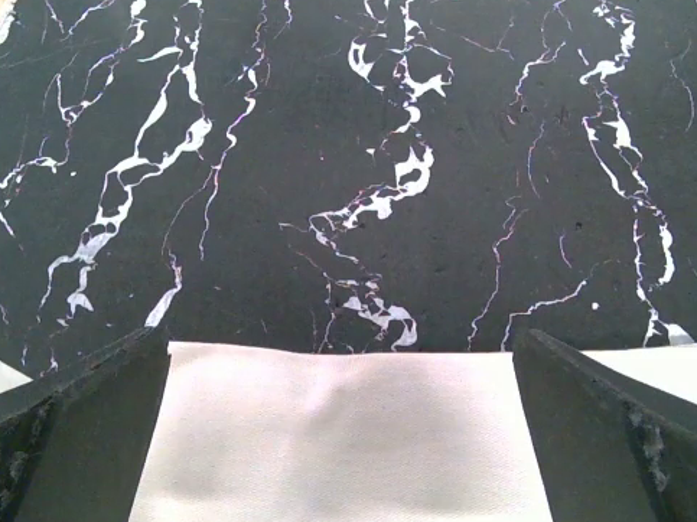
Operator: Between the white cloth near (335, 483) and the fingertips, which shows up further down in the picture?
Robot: the white cloth near (335, 483)
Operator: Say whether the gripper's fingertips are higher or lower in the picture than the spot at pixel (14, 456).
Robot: higher
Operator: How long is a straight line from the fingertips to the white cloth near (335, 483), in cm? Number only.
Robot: 5.8
